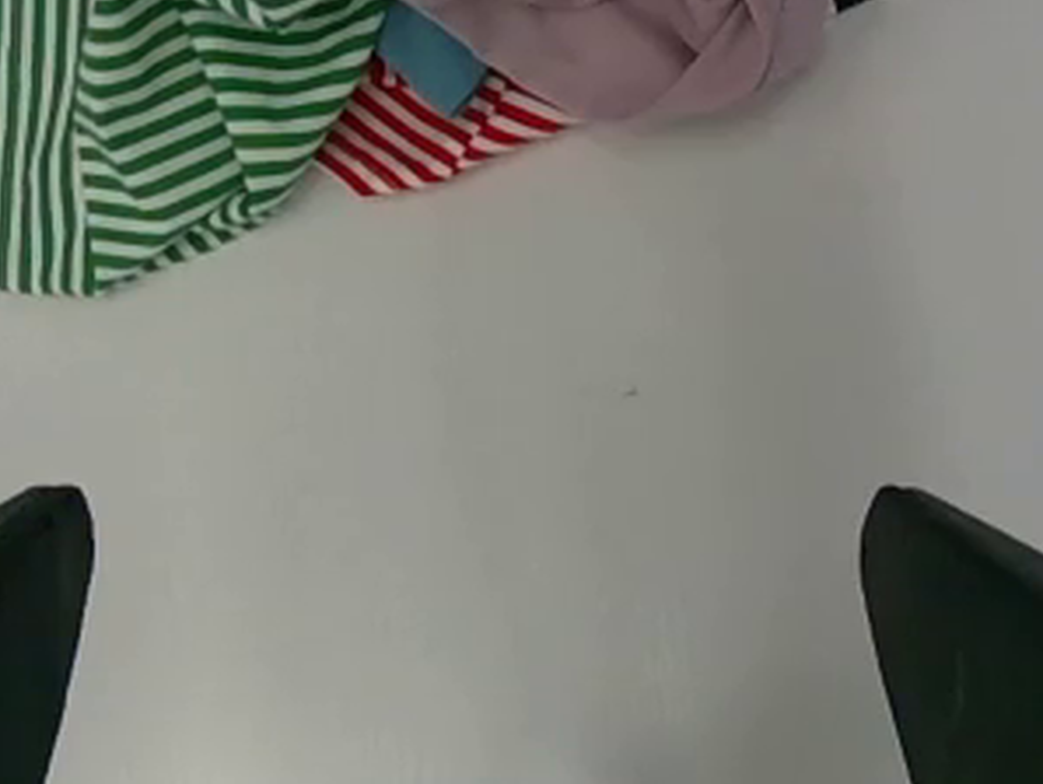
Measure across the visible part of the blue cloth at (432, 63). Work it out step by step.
Real size ≈ 4.0 cm
Opposite edges: (386, 17), (468, 99)
Apparent size = √((468 − 386)² + (99 − 17)²) = 116 px
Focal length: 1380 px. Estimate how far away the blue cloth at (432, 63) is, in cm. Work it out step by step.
Distance = focal length × real size ÷ apparent size = 1380 × 4.0 ÷ 116 = 47.6 cm
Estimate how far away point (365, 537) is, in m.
0.470
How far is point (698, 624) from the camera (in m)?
0.444
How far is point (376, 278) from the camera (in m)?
0.494
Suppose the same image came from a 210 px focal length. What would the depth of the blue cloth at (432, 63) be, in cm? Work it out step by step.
Distance = focal length × real size ÷ apparent size = 210 × 4.0 ÷ 116 = 7.2 cm
